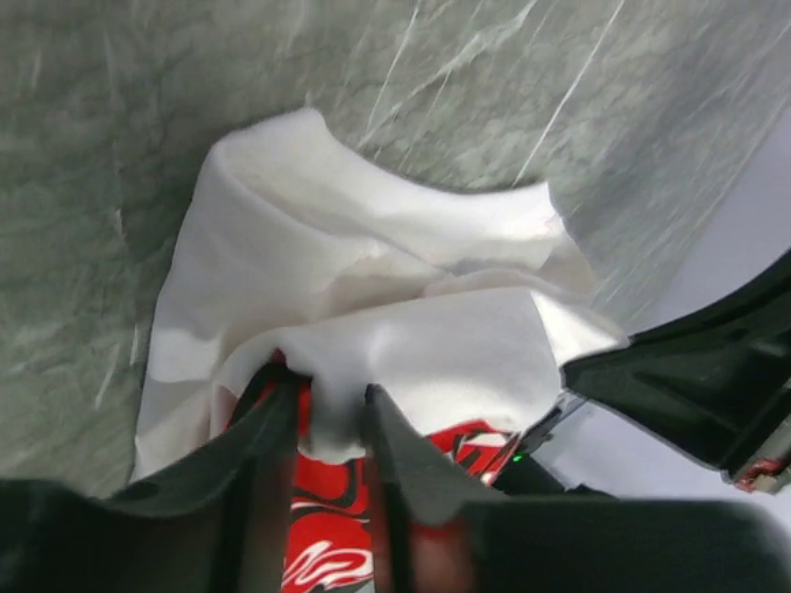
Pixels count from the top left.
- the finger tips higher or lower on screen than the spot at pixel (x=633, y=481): Higher.
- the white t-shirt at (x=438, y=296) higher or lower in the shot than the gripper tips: Higher.
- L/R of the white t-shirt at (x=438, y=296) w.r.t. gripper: Right.
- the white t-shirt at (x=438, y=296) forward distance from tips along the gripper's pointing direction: 2 inches.
